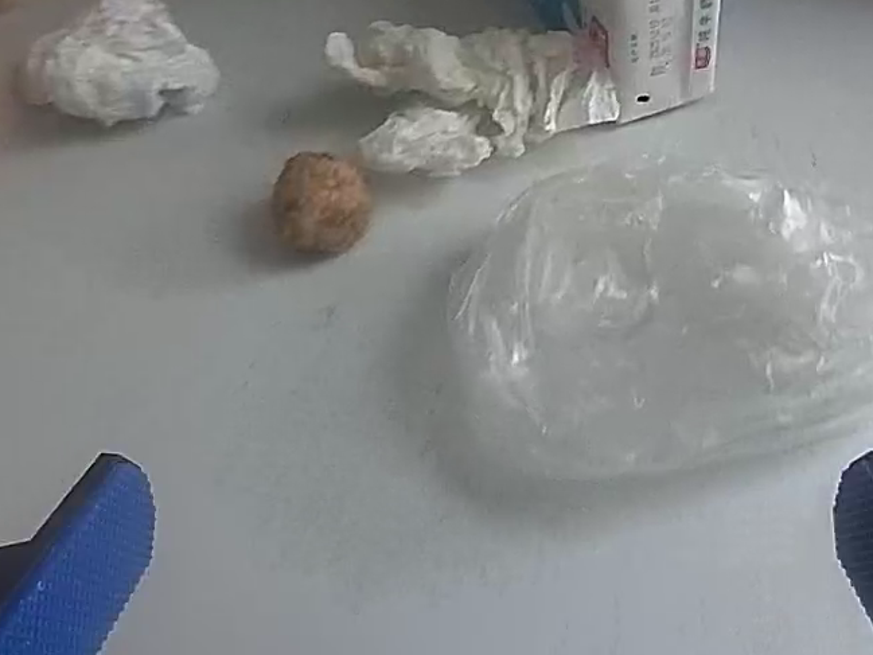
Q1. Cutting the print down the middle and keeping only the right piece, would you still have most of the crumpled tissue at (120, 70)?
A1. no

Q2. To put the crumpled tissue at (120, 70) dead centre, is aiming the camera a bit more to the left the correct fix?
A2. yes

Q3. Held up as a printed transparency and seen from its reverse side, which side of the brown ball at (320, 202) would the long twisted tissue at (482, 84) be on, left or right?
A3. left

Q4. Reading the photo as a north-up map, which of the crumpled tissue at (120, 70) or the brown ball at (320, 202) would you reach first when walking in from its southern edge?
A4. the brown ball

